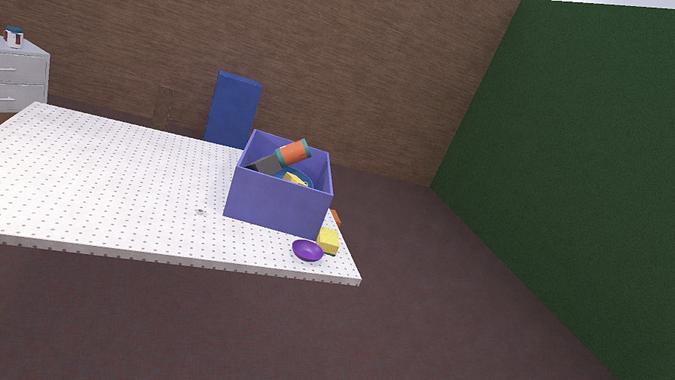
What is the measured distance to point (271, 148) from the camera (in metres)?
1.526

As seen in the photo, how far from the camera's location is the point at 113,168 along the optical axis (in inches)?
48.03

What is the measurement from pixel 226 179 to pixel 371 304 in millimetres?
1568

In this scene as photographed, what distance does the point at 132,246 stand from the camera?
3.078 feet

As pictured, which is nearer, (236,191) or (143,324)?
(236,191)

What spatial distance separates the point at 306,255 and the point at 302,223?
111mm

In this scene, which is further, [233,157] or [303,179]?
[233,157]

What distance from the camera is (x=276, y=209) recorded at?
3.933 ft

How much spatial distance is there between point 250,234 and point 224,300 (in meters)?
1.182

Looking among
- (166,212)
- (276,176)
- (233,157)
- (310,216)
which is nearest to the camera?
(166,212)

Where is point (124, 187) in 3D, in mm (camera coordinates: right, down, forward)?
(-624, -8, 1150)

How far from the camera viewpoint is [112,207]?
1.045 meters

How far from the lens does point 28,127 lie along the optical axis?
1258 millimetres

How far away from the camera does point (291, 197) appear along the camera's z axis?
3.887 feet

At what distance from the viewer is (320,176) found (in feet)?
4.987

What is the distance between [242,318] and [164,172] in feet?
3.582

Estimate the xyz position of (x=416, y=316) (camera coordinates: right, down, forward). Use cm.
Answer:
(54.1, 85.9, 267.1)
